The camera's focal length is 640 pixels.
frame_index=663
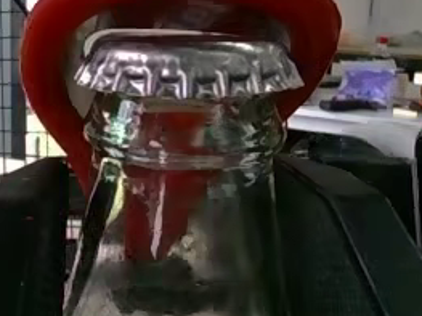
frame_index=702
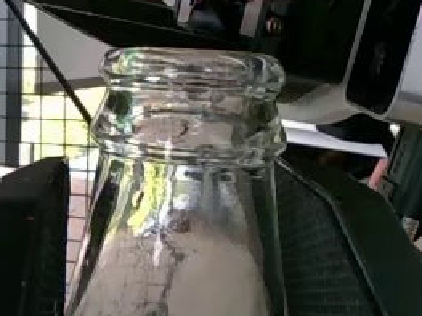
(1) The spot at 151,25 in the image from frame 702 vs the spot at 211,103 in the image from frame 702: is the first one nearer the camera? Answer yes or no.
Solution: no
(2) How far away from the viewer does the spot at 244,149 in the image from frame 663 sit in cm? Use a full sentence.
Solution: The camera depth at the spot at 244,149 in the image from frame 663 is 8.8 cm.
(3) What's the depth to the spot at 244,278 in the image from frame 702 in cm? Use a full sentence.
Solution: The image puts the spot at 244,278 in the image from frame 702 at a depth of 8.9 cm.
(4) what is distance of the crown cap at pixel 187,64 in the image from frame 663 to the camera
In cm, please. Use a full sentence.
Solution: The crown cap at pixel 187,64 in the image from frame 663 has a depth from the camera of 8.1 cm.
